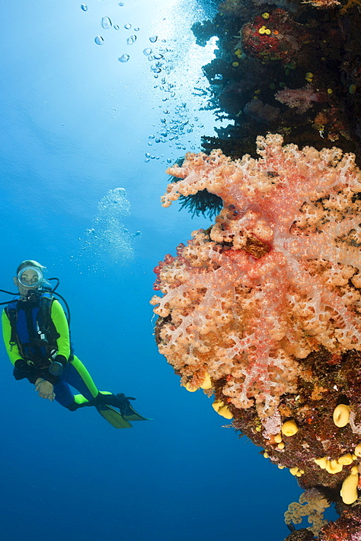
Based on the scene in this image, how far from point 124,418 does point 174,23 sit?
2198 cm

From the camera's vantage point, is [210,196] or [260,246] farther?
[210,196]

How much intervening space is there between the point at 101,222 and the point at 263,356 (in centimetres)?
4990

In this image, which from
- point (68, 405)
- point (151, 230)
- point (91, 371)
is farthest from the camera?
point (91, 371)

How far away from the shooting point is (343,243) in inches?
117

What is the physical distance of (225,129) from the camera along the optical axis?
19.9ft

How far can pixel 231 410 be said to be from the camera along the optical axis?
10.8 feet

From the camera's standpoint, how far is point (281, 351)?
287cm

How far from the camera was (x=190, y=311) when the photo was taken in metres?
3.15

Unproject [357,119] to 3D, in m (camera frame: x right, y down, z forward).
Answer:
(1.73, -1.48, 3.79)

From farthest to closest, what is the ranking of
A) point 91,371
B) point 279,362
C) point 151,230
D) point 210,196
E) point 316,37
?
1. point 91,371
2. point 151,230
3. point 210,196
4. point 316,37
5. point 279,362

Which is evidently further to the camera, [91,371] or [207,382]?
[91,371]

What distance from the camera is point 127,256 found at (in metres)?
58.3

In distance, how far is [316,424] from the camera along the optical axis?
3.06m

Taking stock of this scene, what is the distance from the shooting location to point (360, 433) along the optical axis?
2.95 m

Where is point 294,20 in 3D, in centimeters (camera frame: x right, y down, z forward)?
(136, -298, 466)

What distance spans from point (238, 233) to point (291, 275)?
1.69 feet

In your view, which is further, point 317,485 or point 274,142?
point 317,485

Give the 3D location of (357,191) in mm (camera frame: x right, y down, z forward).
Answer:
(1374, -612, 2997)

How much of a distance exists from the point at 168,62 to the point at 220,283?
29220 millimetres

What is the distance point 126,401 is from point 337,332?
10647 millimetres

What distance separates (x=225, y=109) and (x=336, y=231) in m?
4.65

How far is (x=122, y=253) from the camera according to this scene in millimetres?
58088
